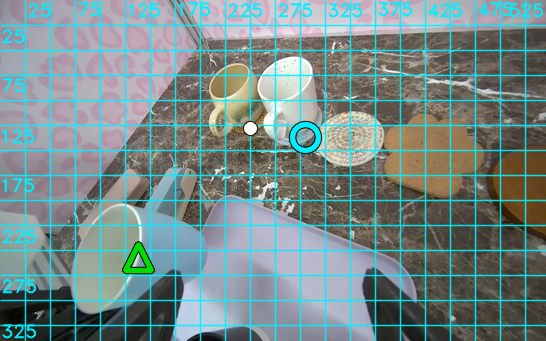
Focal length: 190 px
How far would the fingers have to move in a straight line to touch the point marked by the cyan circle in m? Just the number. 0.292
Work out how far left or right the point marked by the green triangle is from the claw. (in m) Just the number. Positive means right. -0.105
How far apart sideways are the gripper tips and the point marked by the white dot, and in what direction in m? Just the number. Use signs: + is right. -0.039
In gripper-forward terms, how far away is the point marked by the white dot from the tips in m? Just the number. 0.347
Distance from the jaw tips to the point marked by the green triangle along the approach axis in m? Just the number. 0.048
